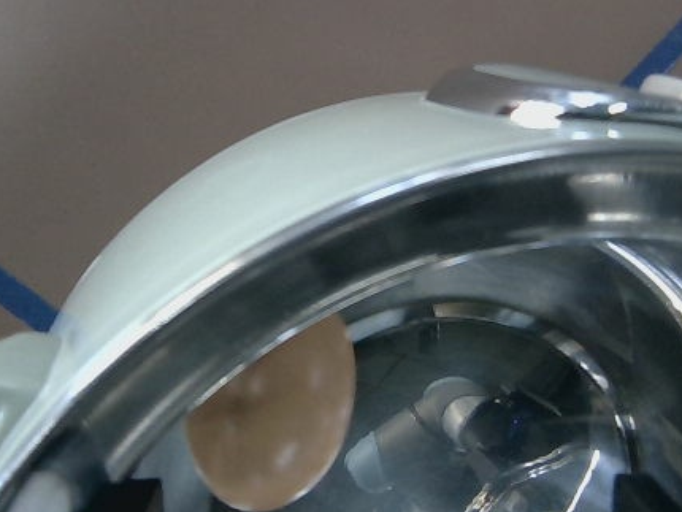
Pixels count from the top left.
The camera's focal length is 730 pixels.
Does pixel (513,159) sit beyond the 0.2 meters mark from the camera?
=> no
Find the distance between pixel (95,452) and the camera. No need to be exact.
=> 0.12 meters.
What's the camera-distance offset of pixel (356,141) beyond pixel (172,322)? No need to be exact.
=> The gap is 0.04 meters.
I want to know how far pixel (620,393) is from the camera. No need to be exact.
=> It's about 0.23 meters away.
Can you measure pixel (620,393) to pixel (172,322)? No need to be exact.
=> It comes to 0.17 meters.
